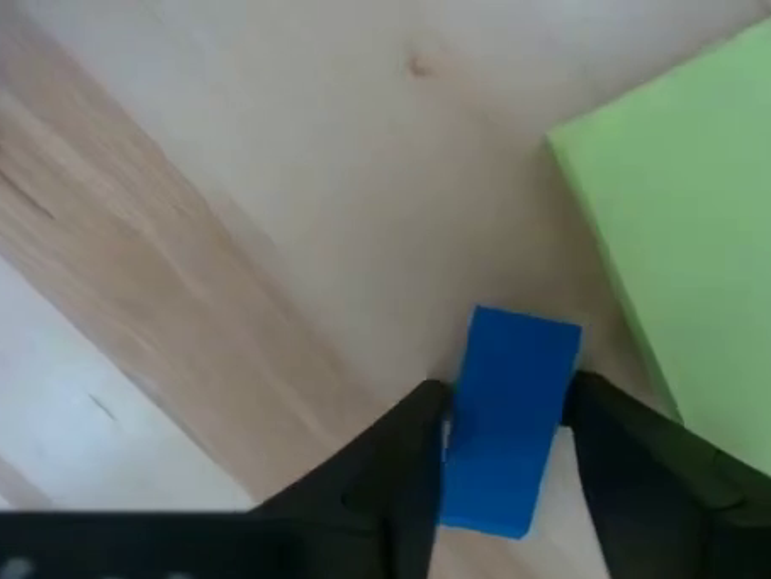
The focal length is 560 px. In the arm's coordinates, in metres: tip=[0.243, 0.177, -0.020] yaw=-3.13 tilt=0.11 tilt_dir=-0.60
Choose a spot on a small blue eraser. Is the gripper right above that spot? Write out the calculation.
Small blue eraser: pixel (508, 399)
Spot straight below the gripper: (509, 405)
Error right in the picture: about 0.000 m
Error up in the picture: about 0.007 m
Picture right, in the arm's axes = (cos(yaw), sin(yaw)) = (cos(-3.13), sin(-3.13)) = (-1.000, -0.012)
Picture up, in the arm's axes = (-sin(yaw), cos(yaw)) = (0.012, -1.000)
Move = error right * picture right + error up * picture up = 0.000 * (-1.000, -0.012) + 0.007 * (0.012, -1.000) = (0.000, -0.007) m
Target = tip + move = (0.243, 0.177) + (0.000, -0.007) = (0.243, 0.170) m
Distance to move = sqrt(0.000^2 + (-0.007)^2) = 0.007 m
Lined up (within 0.02 m)? 0.007 < 0.02, so yes
